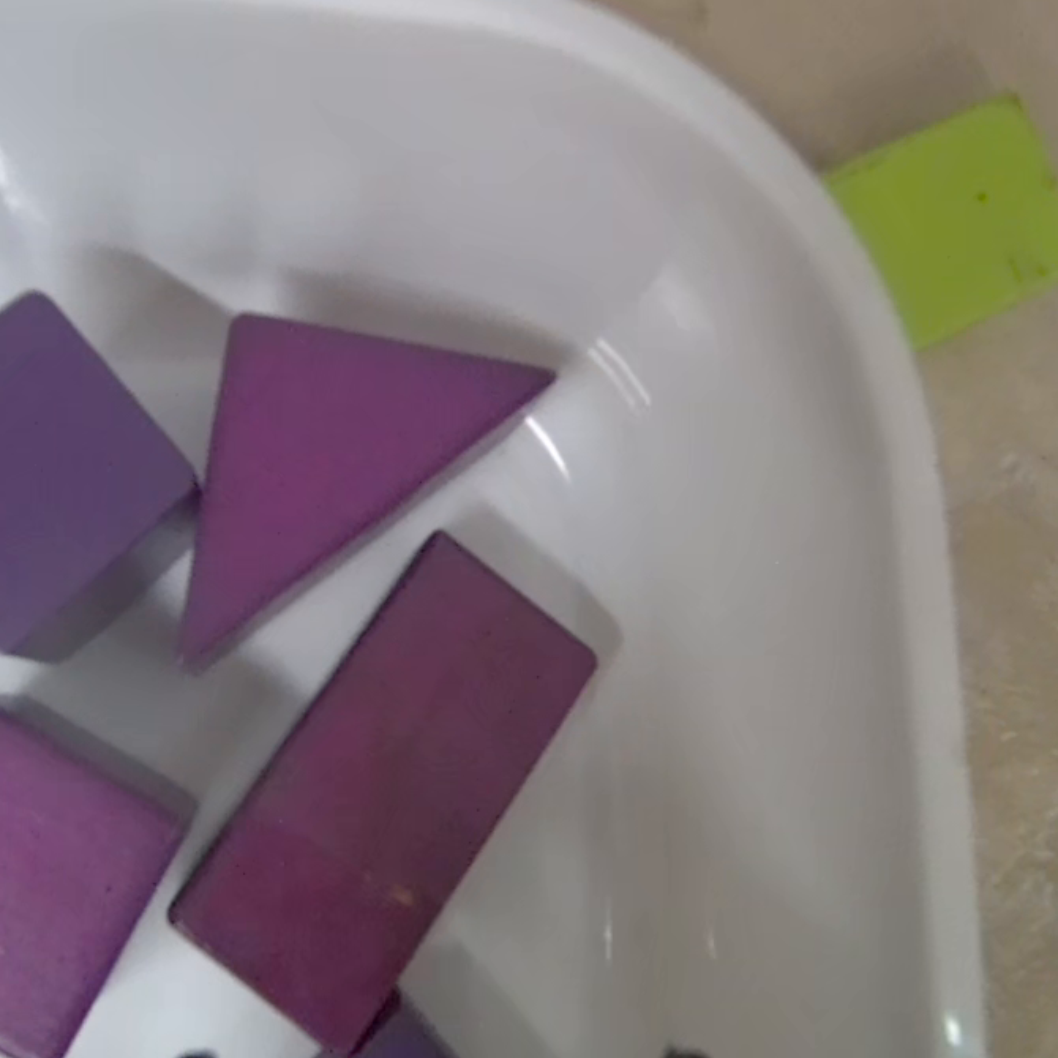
1. Which direction, right or left in the image, do you nudge the lime block near x=954, y=225 to move it farther from the wedge?
Right.
2. Pushing the lime block near x=954, y=225 away from the oblong brick near x=387, y=777: right or left, camera view?
Right.
3. In standard image coordinates, where y grows downward, which of the lime block near x=954, y=225 or the oblong brick near x=387, y=777 has the smaller y value?
The lime block.
4. Suppose the image is rotated 180 degrees. Which of the wedge or the lime block near x=954, y=225 would end up nearer the bottom edge?
The lime block.
5. In photo terms, if a rope tied to the wedge is pulled rightwards, does the wedge move toward the centre or away from the centre?
Toward the centre.
